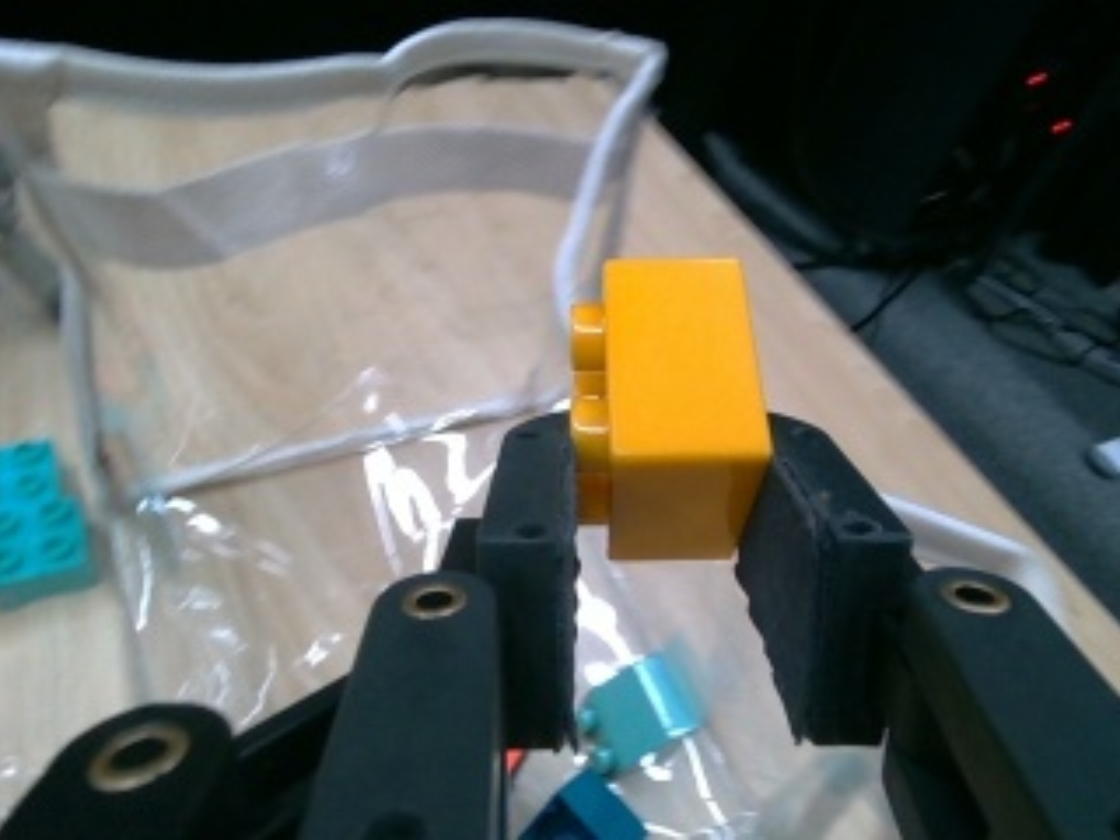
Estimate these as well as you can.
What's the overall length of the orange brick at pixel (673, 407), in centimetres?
~4.4 centimetres.
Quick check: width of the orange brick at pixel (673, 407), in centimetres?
~2.4 centimetres.
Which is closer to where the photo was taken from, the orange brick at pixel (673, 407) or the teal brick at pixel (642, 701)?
The orange brick.
